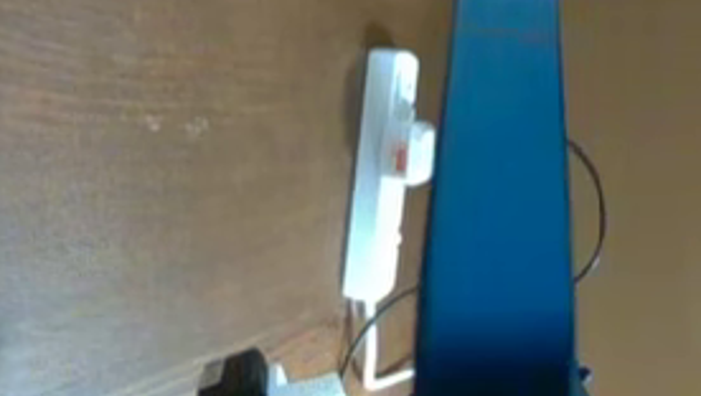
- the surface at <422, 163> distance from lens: 0.664m
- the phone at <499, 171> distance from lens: 0.077m
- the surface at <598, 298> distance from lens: 0.996m
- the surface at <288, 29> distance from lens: 0.553m
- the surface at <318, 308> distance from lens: 0.659m
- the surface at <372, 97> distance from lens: 0.682m
